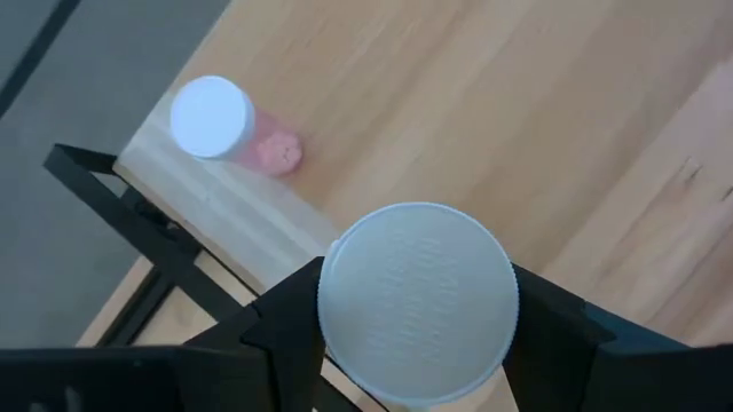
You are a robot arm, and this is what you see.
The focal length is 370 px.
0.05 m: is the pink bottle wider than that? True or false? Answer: False.
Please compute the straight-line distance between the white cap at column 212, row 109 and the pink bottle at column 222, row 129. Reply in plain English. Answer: Approximately 0.008 m.
